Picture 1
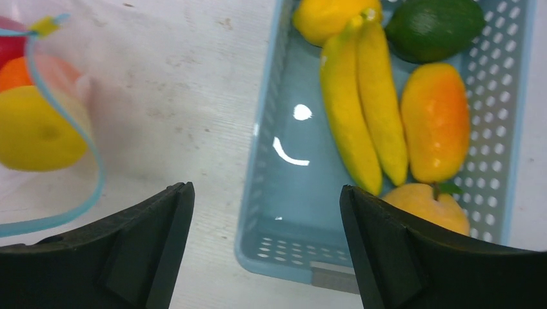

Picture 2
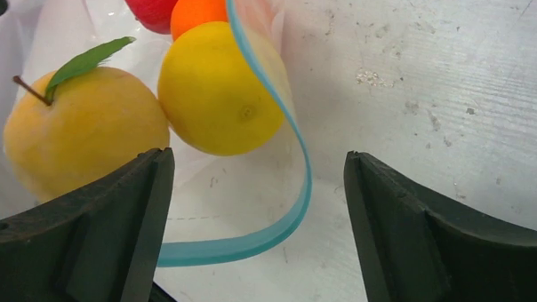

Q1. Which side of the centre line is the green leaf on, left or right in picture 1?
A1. right

